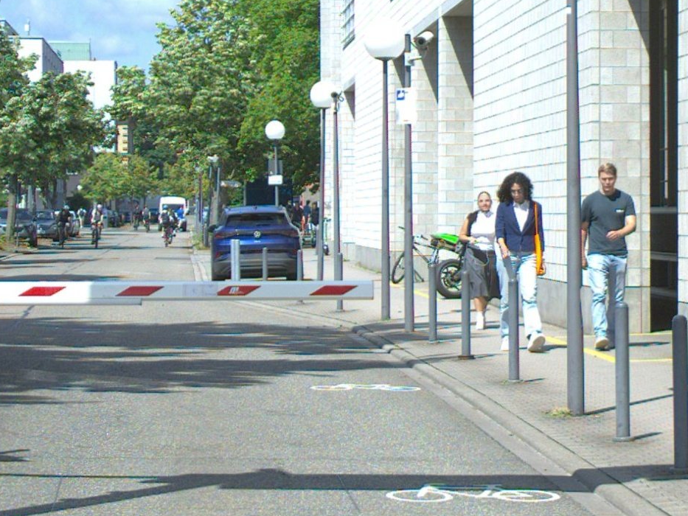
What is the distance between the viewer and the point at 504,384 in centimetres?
2068

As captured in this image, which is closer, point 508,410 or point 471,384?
point 508,410

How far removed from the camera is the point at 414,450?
51.0 feet

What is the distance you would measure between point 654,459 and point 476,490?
1.52 metres

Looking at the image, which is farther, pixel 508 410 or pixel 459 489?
pixel 508 410

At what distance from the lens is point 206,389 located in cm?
2015

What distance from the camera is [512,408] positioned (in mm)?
18259

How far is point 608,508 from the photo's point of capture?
1282cm

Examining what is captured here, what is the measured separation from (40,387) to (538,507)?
803 centimetres

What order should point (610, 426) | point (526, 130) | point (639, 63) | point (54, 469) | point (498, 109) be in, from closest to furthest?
point (54, 469) → point (610, 426) → point (639, 63) → point (526, 130) → point (498, 109)

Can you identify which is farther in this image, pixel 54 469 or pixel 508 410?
pixel 508 410

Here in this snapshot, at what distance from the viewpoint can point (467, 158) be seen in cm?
4395

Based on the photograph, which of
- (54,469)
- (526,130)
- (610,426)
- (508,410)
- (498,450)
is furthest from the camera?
(526,130)

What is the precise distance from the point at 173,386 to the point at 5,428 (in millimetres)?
4096

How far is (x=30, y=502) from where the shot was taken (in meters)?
12.6

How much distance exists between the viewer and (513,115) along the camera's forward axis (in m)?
36.8

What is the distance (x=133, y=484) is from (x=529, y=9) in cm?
2239

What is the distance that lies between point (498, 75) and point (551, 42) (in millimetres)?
5617

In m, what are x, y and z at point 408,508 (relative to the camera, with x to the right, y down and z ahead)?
(0.32, 1.24, 12.61)

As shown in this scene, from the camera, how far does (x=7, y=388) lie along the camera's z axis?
19855mm

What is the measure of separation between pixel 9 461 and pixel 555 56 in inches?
738

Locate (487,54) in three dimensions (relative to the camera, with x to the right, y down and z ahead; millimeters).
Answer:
(2484, -3515, 43876)

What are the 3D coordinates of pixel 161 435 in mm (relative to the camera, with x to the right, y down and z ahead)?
(-1172, 1130, 16193)
